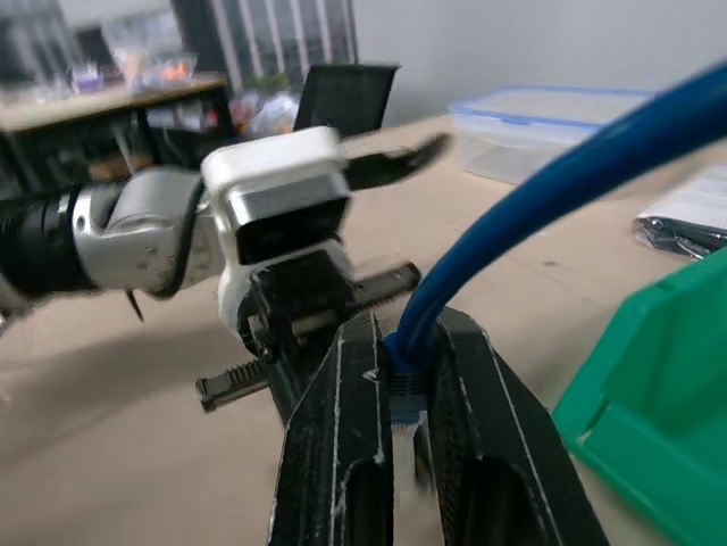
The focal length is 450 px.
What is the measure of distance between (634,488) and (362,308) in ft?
0.350

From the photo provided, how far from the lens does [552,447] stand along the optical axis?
0.061m

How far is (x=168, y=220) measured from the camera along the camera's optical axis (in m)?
0.225

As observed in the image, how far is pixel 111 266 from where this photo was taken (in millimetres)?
233

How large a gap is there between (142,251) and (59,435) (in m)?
0.114

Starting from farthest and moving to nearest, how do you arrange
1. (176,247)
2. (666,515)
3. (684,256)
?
(684,256), (176,247), (666,515)

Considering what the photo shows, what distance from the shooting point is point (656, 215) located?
0.325m

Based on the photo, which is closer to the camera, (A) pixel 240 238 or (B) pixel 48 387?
(A) pixel 240 238

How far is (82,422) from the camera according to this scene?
0.250 metres

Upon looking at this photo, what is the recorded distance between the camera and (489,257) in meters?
0.060

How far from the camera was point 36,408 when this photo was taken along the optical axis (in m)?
0.263

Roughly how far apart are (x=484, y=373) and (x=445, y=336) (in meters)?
0.011

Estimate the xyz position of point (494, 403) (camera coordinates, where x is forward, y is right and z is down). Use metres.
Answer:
(0.065, 0.020, 0.019)

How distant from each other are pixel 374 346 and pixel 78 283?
8.82 inches

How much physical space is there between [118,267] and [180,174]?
2.34 inches

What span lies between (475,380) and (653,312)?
12.0 cm

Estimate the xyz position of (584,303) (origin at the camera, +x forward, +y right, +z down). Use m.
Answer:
(0.298, 0.152, 0.021)

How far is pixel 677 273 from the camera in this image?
17.3 cm

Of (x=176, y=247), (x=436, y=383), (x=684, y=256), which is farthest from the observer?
(x=684, y=256)

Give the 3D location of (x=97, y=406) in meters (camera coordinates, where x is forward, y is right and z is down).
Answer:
(0.260, -0.153, 0.079)

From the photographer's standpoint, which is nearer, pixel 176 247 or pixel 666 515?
pixel 666 515

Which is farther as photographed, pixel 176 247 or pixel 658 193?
pixel 658 193

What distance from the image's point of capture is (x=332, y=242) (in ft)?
0.580
